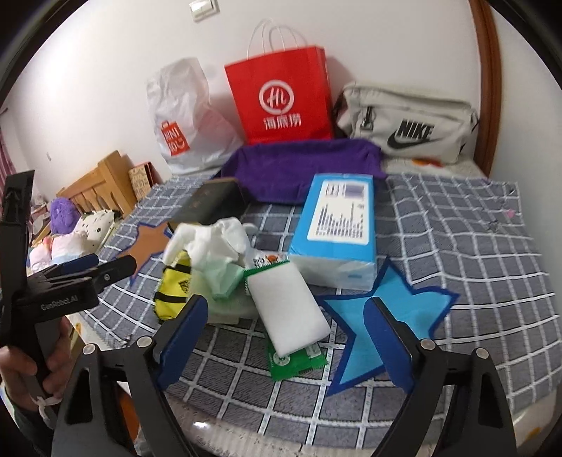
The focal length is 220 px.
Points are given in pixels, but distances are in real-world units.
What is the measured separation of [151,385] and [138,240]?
442 mm

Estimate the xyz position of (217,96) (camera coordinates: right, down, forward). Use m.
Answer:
(-0.214, -0.448, 0.547)

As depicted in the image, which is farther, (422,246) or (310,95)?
(310,95)

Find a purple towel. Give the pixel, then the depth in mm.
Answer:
(299, 169), 450 mm

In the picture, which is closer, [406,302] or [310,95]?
[406,302]

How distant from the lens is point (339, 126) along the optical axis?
0.469 meters

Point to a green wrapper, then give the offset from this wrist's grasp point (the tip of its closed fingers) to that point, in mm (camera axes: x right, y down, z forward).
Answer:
[288,363], offset (2, 85, 57)

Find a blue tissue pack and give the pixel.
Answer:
(334, 227)

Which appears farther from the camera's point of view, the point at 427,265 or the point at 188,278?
the point at 188,278

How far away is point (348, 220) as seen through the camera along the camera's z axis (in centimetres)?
23.2

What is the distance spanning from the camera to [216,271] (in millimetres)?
225

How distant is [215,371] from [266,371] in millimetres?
56

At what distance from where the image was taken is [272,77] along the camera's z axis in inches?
15.66

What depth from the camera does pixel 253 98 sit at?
44.8 centimetres

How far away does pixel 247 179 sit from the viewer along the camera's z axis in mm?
465

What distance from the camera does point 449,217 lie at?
277mm

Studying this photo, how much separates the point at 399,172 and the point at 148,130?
0.910m

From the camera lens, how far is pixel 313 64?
14.09 inches

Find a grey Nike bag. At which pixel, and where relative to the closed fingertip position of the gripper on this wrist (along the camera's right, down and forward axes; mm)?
[406, 126], offset (268, -287, 249)

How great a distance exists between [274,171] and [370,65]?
404 mm

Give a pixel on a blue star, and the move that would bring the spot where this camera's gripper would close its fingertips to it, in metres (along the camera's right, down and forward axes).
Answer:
(350, 315), offset (0.066, 0.043, 0.080)

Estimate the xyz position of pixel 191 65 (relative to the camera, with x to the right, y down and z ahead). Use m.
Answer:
(-0.228, -0.423, 0.361)
